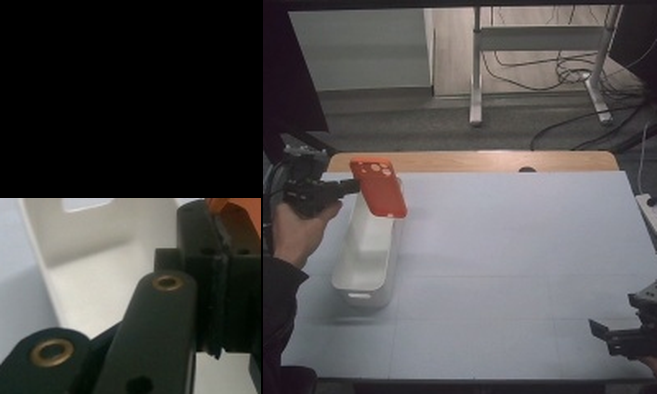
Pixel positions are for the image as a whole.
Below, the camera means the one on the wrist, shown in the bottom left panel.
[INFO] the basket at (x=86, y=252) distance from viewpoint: 12.1 in
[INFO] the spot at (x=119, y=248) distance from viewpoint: 12.4 in
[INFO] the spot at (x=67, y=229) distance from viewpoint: 11.2 in
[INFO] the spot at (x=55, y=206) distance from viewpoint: 10.0 in
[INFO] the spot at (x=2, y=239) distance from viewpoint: 12.2 in
